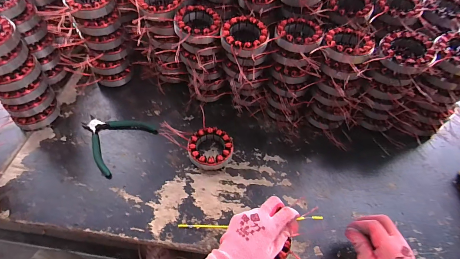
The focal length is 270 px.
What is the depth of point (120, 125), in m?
0.533
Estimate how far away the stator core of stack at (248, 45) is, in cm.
49.1
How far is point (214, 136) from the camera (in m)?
0.513
